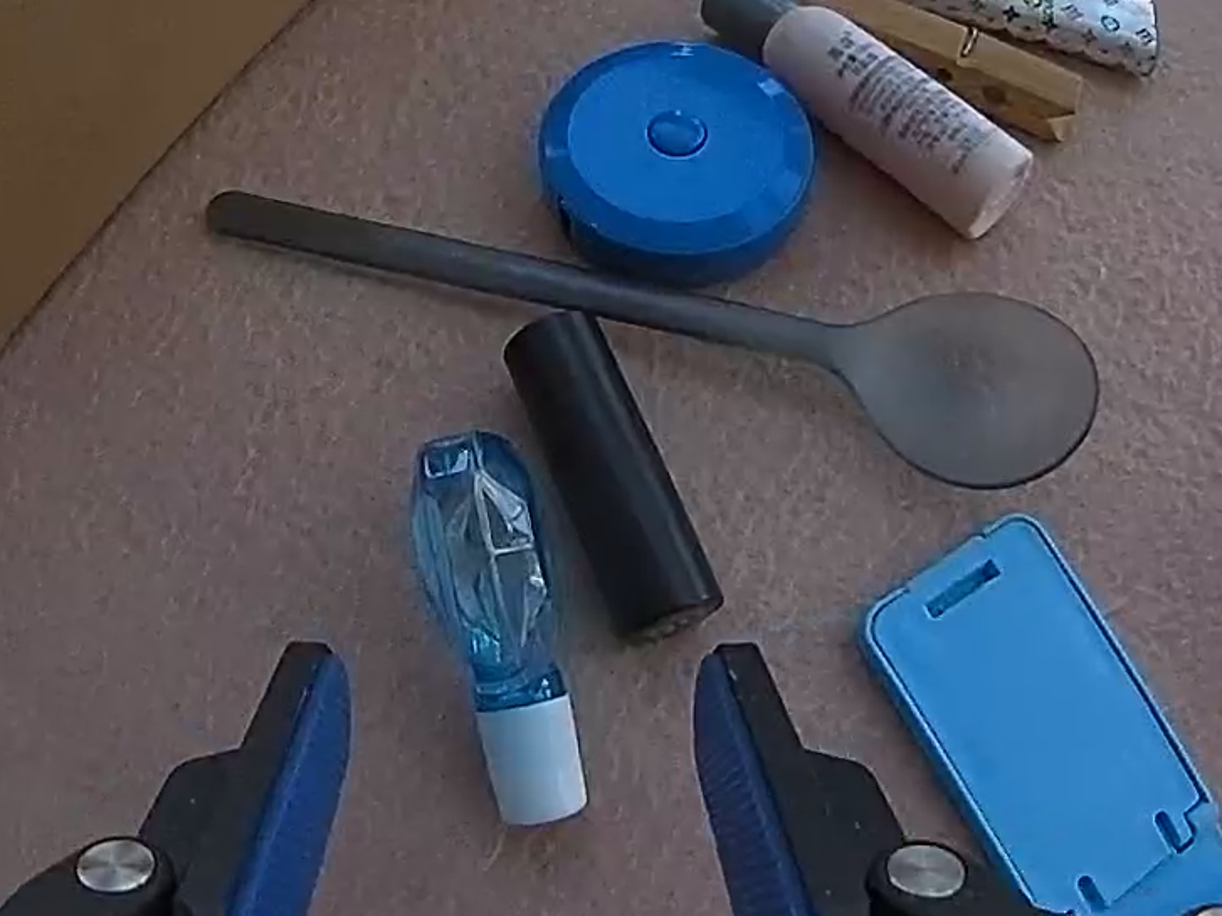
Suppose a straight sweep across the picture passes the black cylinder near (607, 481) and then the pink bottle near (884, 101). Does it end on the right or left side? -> Right.
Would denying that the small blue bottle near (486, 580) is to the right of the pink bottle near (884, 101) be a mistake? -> No.
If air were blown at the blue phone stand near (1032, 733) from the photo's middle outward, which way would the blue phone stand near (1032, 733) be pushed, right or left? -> Right.
